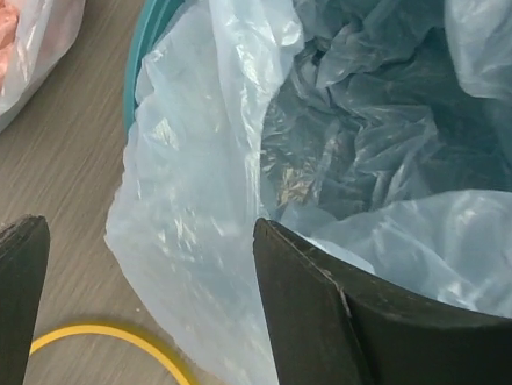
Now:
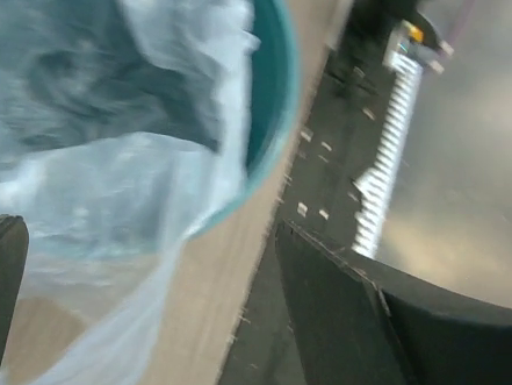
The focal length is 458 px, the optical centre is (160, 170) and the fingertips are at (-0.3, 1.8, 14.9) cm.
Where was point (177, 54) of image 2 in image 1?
[509, 81]
